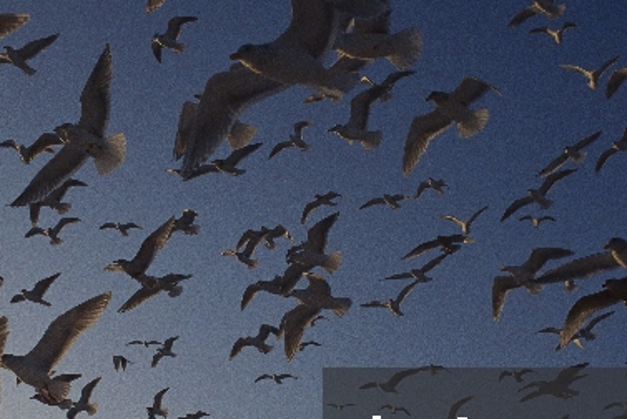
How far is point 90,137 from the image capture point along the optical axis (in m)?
13.3

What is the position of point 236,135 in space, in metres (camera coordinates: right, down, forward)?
(-1.45, -1.38, 16.59)

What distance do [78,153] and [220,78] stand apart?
292 cm

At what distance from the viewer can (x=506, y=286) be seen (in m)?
16.8

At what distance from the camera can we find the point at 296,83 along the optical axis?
39.4 feet

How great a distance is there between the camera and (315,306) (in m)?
18.0

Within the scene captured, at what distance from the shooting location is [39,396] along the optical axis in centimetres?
1233

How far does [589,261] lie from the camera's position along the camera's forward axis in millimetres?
14445

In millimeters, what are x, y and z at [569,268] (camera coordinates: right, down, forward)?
(4203, 992, 14789)

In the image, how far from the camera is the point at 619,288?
41.5 ft

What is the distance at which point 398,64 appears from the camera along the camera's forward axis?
12091 mm

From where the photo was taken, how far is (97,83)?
43.8ft

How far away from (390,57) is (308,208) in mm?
10203

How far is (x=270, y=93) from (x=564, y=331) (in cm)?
533

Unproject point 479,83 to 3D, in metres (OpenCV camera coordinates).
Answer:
(2.76, -2.08, 15.10)
